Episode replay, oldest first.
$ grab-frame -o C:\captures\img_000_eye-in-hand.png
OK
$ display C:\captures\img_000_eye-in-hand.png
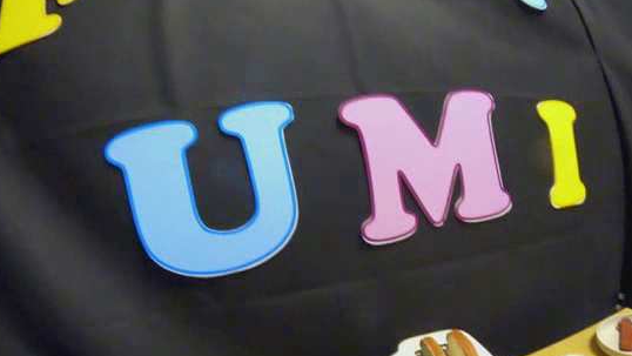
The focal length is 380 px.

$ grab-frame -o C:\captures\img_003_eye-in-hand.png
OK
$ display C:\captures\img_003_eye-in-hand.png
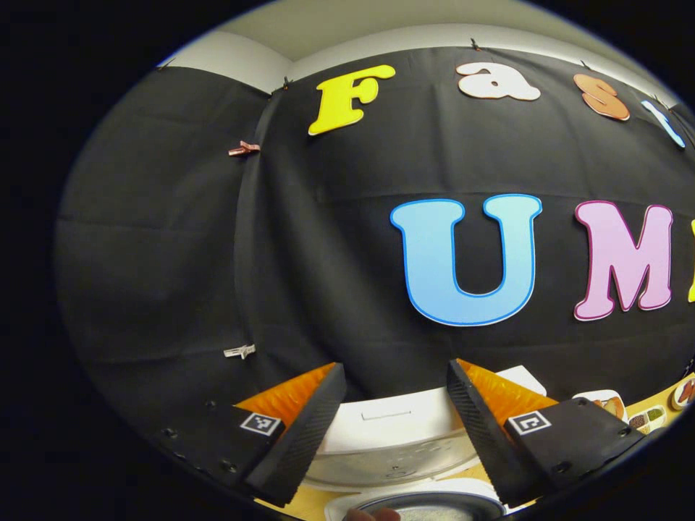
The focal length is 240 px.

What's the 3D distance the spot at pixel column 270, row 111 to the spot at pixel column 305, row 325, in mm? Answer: 901 mm.
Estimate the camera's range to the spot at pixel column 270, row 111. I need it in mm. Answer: 707 mm.
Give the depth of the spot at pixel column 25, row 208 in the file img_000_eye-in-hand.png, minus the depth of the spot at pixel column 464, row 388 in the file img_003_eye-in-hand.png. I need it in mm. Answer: 431 mm.
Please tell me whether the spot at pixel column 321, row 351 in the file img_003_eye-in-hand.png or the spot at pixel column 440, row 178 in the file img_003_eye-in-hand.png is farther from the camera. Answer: The spot at pixel column 321, row 351 in the file img_003_eye-in-hand.png.
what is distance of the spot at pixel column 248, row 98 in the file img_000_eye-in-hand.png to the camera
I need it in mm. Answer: 649 mm.
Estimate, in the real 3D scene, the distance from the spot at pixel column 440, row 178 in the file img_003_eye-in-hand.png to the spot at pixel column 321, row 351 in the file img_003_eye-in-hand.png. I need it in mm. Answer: 591 mm.
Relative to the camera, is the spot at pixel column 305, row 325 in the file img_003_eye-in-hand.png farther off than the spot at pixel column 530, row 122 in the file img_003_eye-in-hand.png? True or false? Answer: True.
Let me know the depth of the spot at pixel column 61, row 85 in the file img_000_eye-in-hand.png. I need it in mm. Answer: 572 mm.
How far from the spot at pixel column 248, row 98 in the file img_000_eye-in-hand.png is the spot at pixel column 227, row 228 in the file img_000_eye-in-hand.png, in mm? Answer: 264 mm.
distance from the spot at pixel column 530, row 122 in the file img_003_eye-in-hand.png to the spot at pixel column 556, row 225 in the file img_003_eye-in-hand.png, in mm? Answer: 305 mm.
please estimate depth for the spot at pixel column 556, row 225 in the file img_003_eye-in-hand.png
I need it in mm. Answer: 327 mm.
